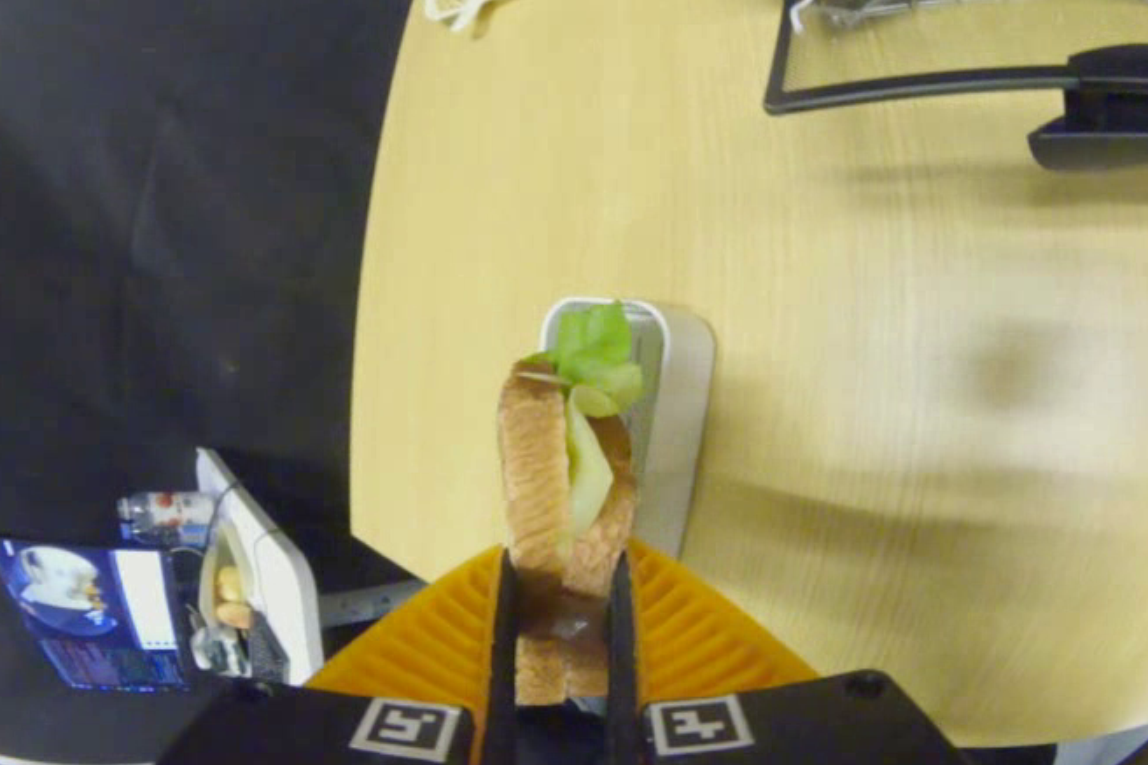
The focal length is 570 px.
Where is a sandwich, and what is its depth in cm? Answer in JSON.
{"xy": [590, 508], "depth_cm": 13.3}
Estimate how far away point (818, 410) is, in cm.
23.0
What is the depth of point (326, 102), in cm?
79.6
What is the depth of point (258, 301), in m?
0.859
